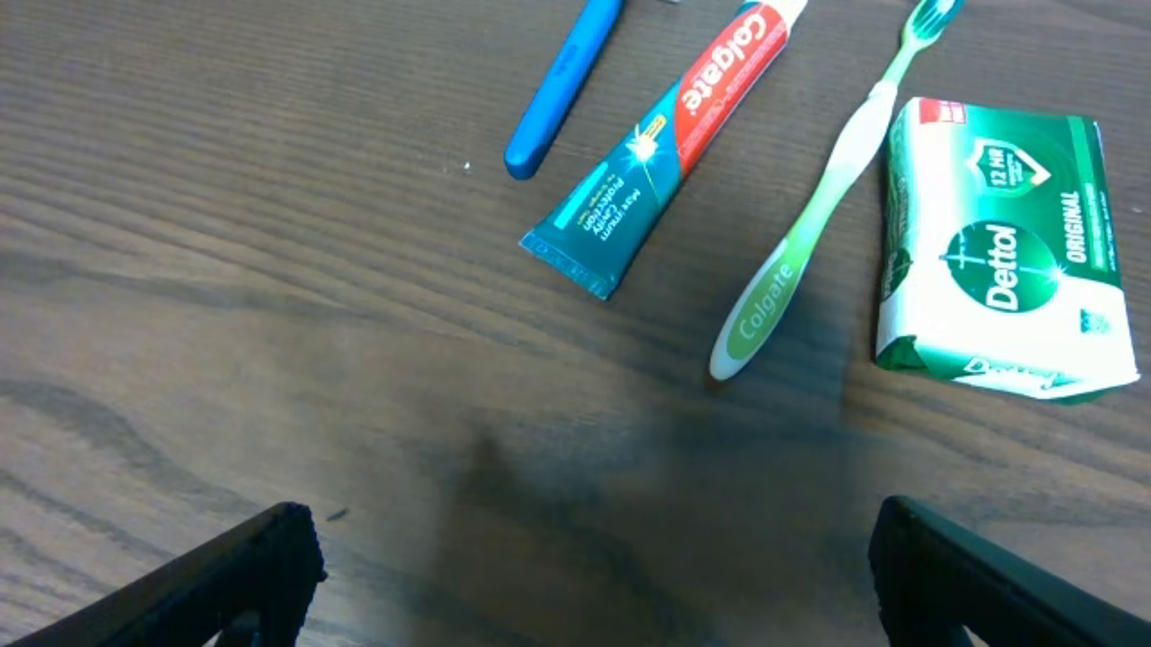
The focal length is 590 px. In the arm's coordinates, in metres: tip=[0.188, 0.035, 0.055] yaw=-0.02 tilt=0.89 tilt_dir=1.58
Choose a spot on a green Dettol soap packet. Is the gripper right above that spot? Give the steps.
Green Dettol soap packet: at (1000, 290)
Spot straight below the gripper: (583, 555)
Offset right in the picture ≈ 0.110 m
Offset up in the picture ≈ 0.062 m
Picture right, in the arm's axes = (cos(yaw), sin(yaw)) = (cos(-0.02), sin(-0.02)) = (1.000, -0.020)
Picture up, in the arm's axes = (-sin(yaw), cos(yaw)) = (0.020, 1.000)
Move = offset right × picture right + offset up × picture up = 0.110 × (1.000, -0.020) + 0.062 × (0.020, 1.000) = (0.111, 0.060) m
New position = tip + move = (0.188, 0.035) + (0.111, 0.060) = (0.299, 0.095) m
Distance to move = √(0.111² + 0.060²) = 0.126 m
Lined up (within 0.02 m)? 0.126 ≥ 0.02, so no
